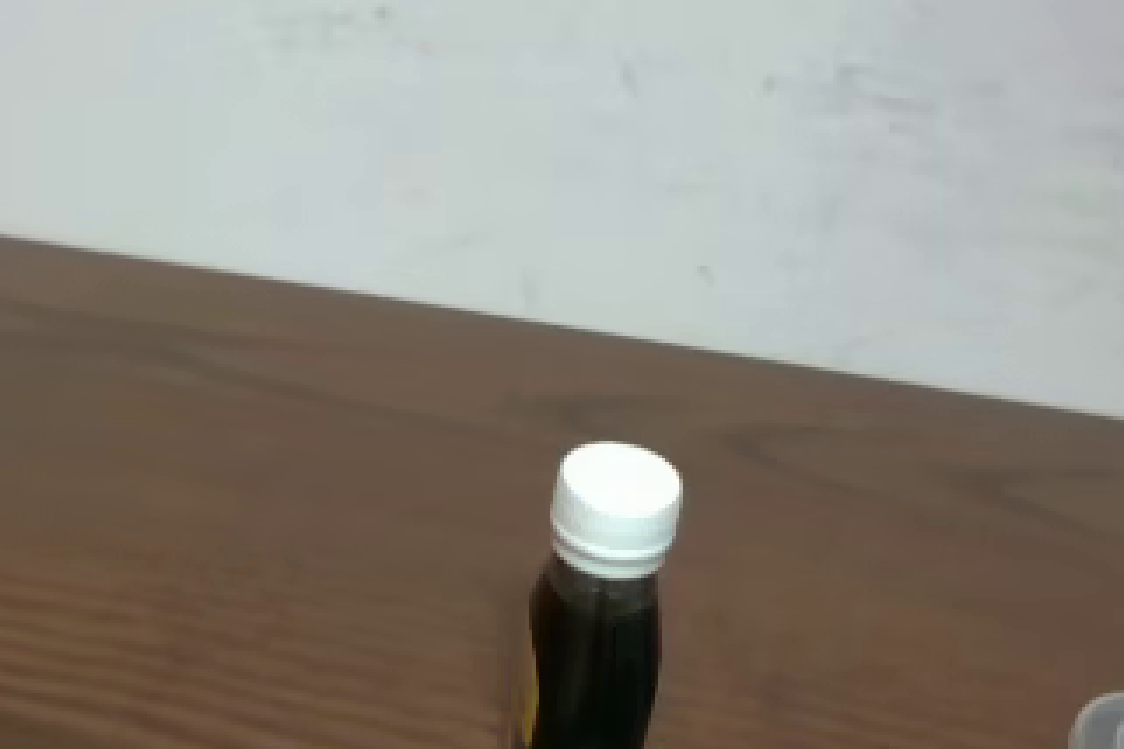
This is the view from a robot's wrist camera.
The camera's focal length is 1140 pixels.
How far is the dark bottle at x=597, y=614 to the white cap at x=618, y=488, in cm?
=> 3.1 cm
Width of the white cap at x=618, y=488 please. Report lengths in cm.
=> 2.8 cm
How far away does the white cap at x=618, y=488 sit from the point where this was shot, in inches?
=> 10.3 in
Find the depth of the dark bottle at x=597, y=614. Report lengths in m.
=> 0.270 m
